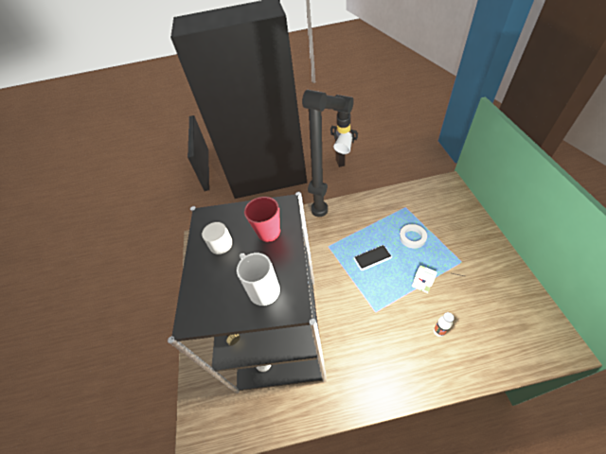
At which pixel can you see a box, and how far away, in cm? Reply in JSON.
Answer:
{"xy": [424, 279], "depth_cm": 120.7}

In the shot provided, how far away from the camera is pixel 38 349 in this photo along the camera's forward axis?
6.775 feet

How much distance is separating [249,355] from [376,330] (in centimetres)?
51.4

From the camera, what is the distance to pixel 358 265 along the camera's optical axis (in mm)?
1365

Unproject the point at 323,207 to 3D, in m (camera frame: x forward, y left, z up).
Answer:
(1.537, -0.098, 0.093)

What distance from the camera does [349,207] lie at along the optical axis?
1.576m

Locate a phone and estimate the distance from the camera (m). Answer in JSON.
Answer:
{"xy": [372, 257], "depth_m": 1.379}

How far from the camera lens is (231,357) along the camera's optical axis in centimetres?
91.4

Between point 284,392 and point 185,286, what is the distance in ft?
1.918

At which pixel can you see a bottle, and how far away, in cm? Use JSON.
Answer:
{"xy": [443, 324], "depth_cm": 108.5}

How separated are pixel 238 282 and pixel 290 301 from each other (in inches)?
5.40

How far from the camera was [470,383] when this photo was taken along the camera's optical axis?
105.9 centimetres

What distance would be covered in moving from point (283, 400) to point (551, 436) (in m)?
1.396

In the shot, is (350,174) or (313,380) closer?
(313,380)

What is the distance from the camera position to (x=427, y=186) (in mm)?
1608

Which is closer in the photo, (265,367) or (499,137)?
(265,367)

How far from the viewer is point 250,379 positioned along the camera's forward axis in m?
1.120

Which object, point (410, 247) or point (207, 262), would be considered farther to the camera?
point (410, 247)

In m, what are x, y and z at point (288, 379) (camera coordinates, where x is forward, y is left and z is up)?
(1.108, 0.051, -0.531)

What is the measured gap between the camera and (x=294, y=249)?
79.9 cm
